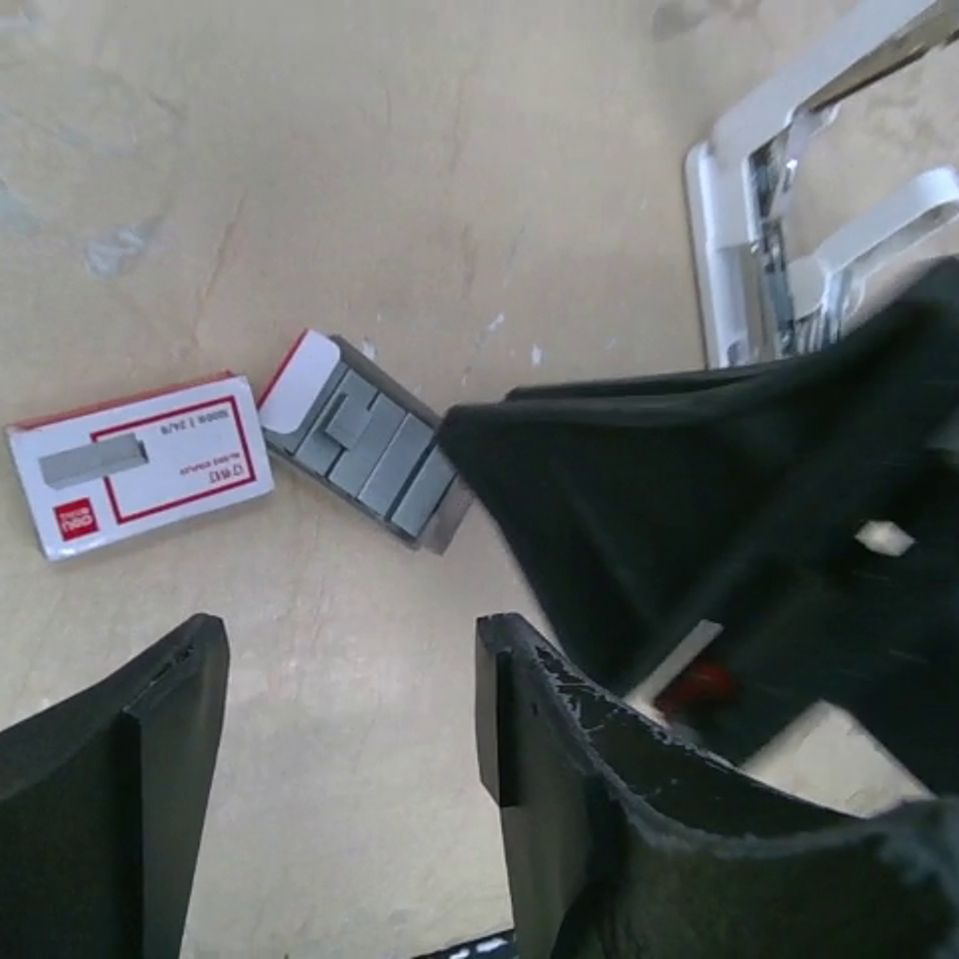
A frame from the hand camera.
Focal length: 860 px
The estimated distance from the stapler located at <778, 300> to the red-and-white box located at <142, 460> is 0.262 meters.
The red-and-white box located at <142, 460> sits 0.242 meters from the camera.
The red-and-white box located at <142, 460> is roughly 0.037 meters across.
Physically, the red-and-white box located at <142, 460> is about 0.068 meters in length.
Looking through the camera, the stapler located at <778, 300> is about 0.352 meters away.
